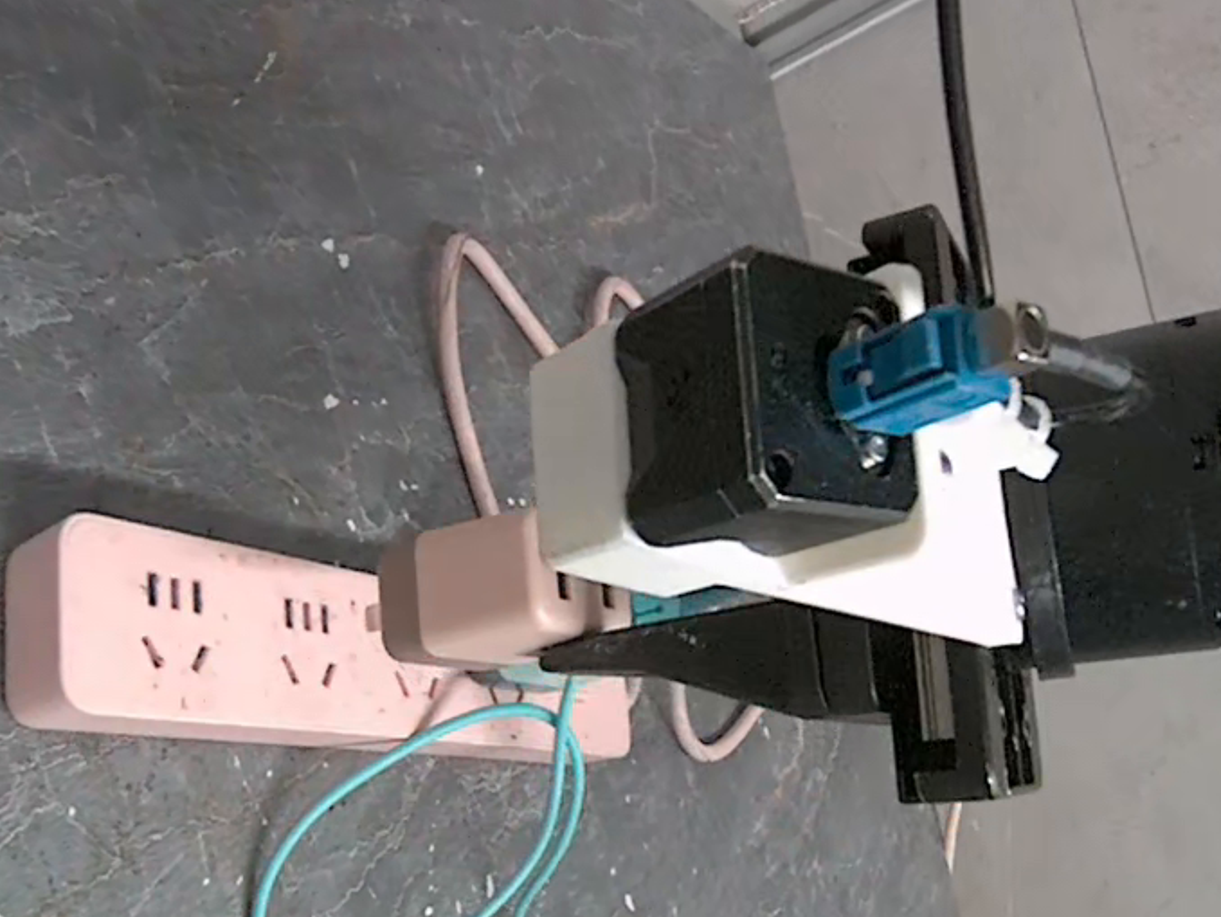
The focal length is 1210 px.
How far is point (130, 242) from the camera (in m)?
0.34
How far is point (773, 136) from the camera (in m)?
0.78
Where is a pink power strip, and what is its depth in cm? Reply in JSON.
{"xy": [162, 633], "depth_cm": 28.4}
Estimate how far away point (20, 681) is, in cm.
27.2
